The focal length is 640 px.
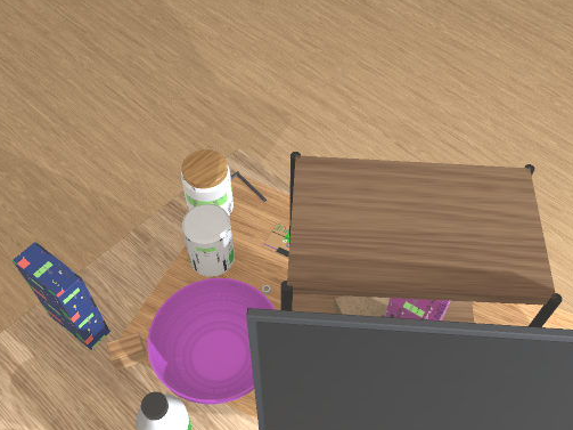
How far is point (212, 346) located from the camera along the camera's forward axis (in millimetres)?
994

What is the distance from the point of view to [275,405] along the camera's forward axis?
0.715 metres

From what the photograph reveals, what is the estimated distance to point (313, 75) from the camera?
2.348 metres

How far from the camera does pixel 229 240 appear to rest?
101.4 centimetres

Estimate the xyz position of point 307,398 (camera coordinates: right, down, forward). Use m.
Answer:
(0.023, 0.197, 0.689)

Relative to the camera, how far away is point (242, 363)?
97.8 cm

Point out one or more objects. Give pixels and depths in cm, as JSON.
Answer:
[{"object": "can", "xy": [209, 240], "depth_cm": 97.7}, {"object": "bowl", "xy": [205, 340], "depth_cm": 99.9}, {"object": "block", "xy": [127, 351], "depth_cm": 95.1}, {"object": "box", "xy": [62, 294], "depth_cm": 85.5}]

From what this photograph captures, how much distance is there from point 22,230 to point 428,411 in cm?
158.7

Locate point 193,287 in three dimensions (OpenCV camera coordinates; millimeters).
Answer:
(-140, 110, 980)

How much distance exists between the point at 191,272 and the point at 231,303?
0.106 meters

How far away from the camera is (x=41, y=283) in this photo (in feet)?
2.835

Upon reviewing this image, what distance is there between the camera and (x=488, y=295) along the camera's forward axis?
2.225 ft

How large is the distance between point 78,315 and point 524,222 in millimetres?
611

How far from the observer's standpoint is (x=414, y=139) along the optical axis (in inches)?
85.66

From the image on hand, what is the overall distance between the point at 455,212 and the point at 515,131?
1.612 meters
